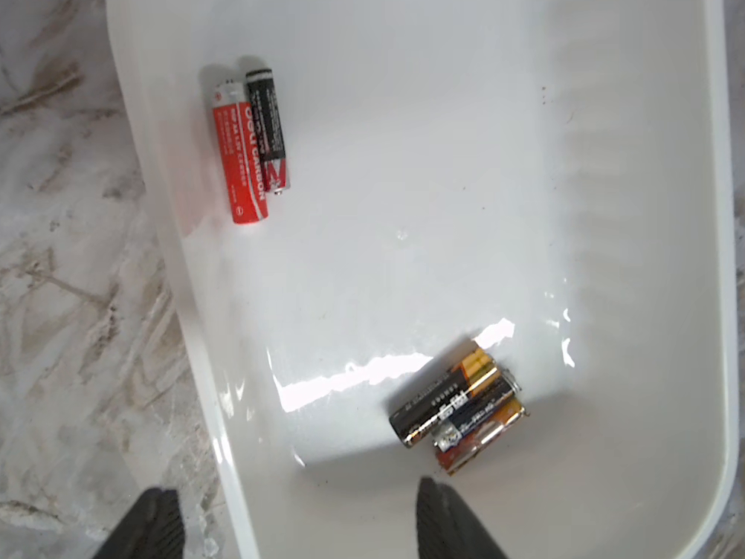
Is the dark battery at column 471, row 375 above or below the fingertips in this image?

above

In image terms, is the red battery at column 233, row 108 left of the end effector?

yep

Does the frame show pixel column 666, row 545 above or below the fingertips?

below

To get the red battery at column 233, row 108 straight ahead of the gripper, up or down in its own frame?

up

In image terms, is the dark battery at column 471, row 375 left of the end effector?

nope

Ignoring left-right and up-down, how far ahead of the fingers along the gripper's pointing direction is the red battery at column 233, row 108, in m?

~0.119 m

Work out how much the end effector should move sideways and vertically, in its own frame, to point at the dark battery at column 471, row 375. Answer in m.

0.071 m right and 0.059 m down

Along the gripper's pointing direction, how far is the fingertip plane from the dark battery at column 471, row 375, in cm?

~10.0 cm

